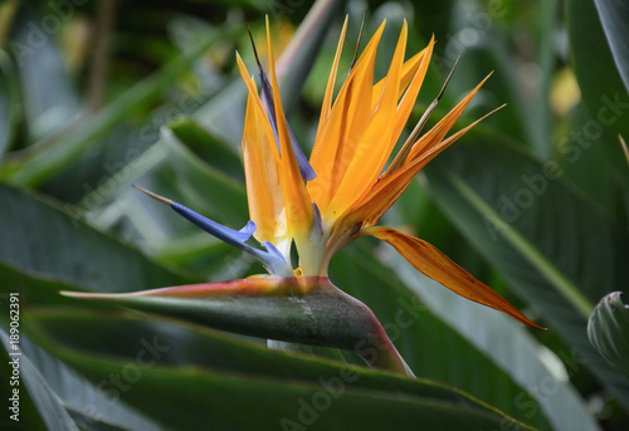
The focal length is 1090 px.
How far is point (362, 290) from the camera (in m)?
0.75
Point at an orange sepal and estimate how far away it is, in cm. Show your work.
Location: (445, 272)
Edges: (369, 228), (545, 329)
Span in the image = sqrt((545 - 369)^2 + (329 - 228)^2) = 203 px
Actual span ≈ 9.6 cm
Depth = focal length * actual span / span in the image = 1090 * 9.6 / 203 = 51.5 cm
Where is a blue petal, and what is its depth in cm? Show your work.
Location: (239, 240)
Edges: (170, 204), (291, 269)
Span in the image = sqrt((291 - 170)^2 + (269 - 204)^2) = 137 px
Actual span ≈ 6.6 cm
Depth = focal length * actual span / span in the image = 1090 * 6.6 / 137 = 52.5 cm
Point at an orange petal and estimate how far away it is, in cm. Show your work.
Location: (289, 167)
Edges: (267, 16), (297, 245)
Span in the image = sqrt((297 - 267)^2 + (245 - 16)^2) = 231 px
Actual span ≈ 11.1 cm
Depth = focal length * actual span / span in the image = 1090 * 11.1 / 231 = 52.4 cm
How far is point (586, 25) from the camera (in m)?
0.70
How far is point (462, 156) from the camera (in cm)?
75.8
